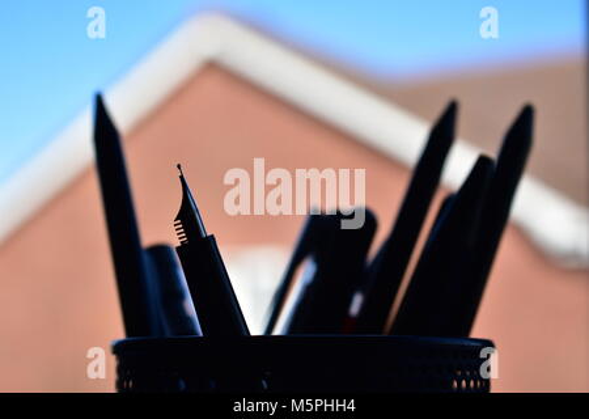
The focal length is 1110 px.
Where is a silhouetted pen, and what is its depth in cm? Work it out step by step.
Location: (123, 231)
Edges: (97, 94), (144, 335)
Size in pixels = √((144 - 97)² + (335 - 94)²) = 246 px
Actual size ≈ 6.5 cm
Depth = focal length × actual size / size in pixels = 1110 × 6.5 / 246 = 29.3 cm
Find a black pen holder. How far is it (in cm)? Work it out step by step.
Location: (301, 364)
Edges: (118, 364), (487, 362)
Size in pixels = √((487 - 118)² + (364 - 362)²) = 369 px
Actual size ≈ 8.6 cm
Depth = focal length × actual size / size in pixels = 1110 × 8.6 / 369 = 25.9 cm
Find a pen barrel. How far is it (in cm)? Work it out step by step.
Location: (211, 290)
Edges: (193, 241), (229, 335)
Size in pixels = √((229 - 193)² + (335 - 241)²) = 101 px
Actual size ≈ 2.3 cm
Depth = focal length × actual size / size in pixels = 1110 × 2.3 / 101 = 25.3 cm
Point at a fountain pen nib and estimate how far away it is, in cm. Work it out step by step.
Location: (187, 216)
Edges: (178, 164), (190, 241)
Size in pixels = √((190 - 178)² + (241 - 164)²) = 78 px
Actual size ≈ 1.8 cm
Depth = focal length × actual size / size in pixels = 1110 × 1.8 / 78 = 25.6 cm
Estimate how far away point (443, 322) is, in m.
0.289
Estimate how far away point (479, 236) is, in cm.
29.2
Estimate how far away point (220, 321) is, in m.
0.255
